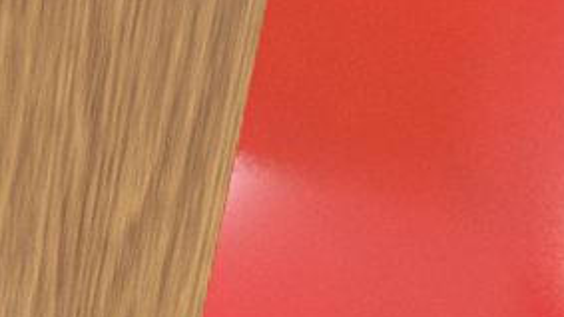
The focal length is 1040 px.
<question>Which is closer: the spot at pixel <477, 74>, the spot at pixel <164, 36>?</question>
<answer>the spot at pixel <164, 36></answer>
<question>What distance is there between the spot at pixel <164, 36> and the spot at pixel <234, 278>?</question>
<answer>around 718 millimeters</answer>
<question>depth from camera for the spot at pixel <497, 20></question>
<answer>around 793 millimeters</answer>
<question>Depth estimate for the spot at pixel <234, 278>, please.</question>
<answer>around 907 millimeters</answer>
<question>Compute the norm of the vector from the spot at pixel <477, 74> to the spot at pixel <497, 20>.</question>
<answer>around 43 millimeters</answer>
